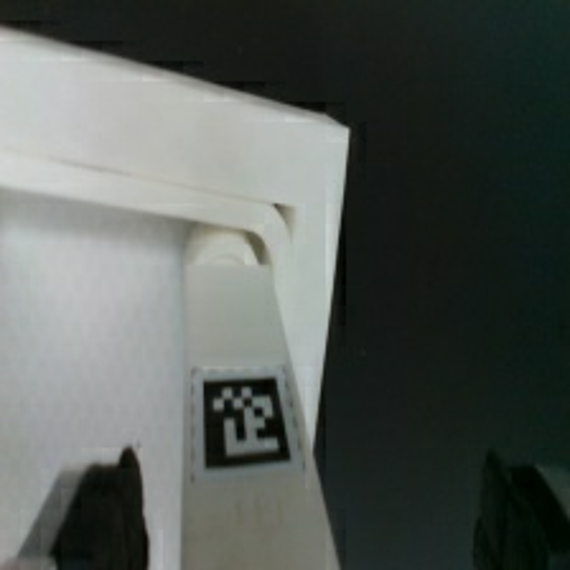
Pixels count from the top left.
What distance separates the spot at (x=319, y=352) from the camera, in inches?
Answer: 7.0 inches
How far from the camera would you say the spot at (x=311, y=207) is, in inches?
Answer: 6.4 inches
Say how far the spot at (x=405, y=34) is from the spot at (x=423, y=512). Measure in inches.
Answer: 6.4 inches
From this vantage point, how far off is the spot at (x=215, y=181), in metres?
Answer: 0.151 metres
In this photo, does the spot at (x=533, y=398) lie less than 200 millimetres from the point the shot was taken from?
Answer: no
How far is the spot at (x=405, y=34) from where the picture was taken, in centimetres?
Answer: 19.2 centimetres
